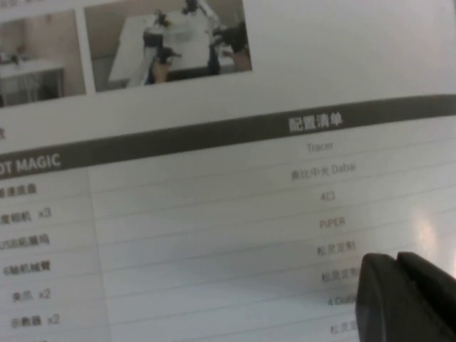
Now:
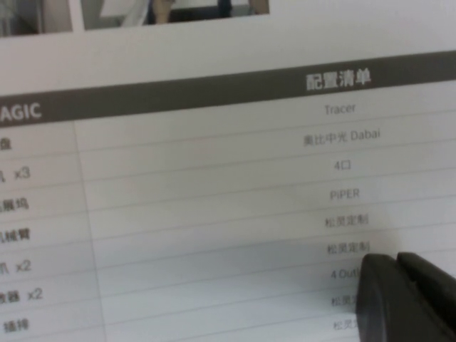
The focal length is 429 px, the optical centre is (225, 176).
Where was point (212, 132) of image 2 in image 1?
[204, 174]
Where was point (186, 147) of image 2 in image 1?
[183, 186]
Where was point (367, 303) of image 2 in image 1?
on the gripper
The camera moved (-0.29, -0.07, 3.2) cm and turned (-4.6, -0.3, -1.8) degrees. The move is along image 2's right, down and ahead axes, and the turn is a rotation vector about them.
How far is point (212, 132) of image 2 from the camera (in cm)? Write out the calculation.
Match in image 1: (204, 174)
Lens distortion: small
With the camera's turn undone = (204, 174) rotated by (4.6, 0.3, 1.8) degrees = (207, 139)
Parallax in y = 139 - 132 = 7 px, too small to triangulate
Depth by eye: about 11.9 cm
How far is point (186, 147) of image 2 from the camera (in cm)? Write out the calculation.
Match in image 1: (183, 186)
Lens distortion: small
With the camera's turn undone = (183, 186) rotated by (4.6, 0.3, 1.8) degrees = (185, 150)
Parallax in y = 150 - 147 = 3 px, too small to triangulate
Depth by eye: about 11.8 cm
